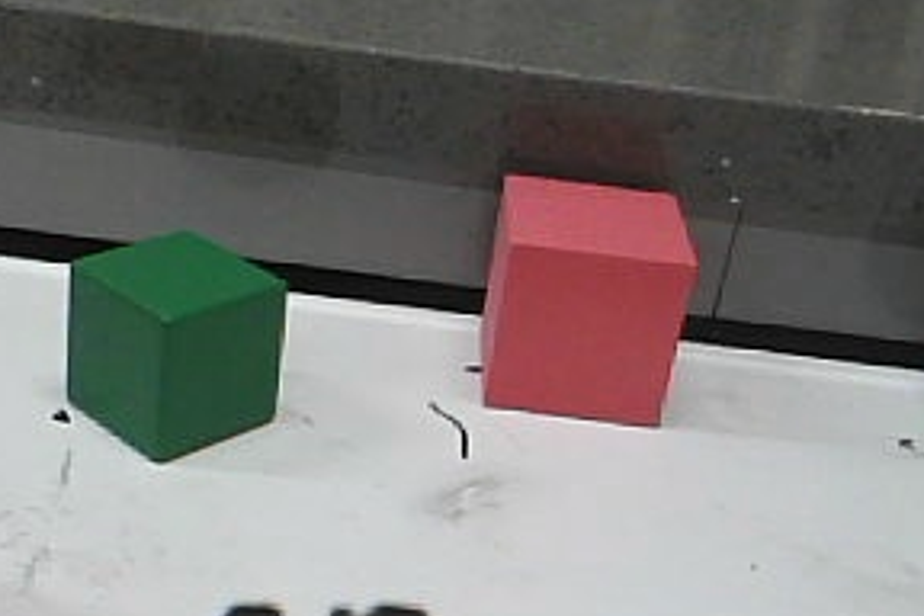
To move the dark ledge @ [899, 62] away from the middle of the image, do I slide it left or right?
right

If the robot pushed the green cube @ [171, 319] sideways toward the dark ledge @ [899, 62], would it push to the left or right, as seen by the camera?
right

